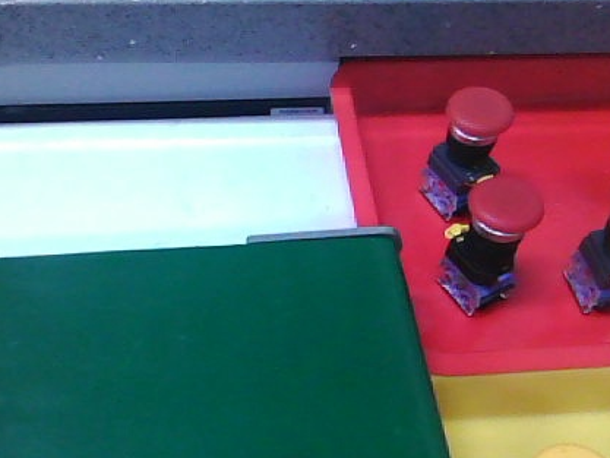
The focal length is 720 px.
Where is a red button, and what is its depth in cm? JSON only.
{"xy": [477, 110], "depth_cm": 40.9}
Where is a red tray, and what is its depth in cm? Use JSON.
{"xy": [601, 120], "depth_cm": 52.1}
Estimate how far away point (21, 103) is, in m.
0.51
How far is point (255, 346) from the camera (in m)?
0.33
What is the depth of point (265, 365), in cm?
32.3
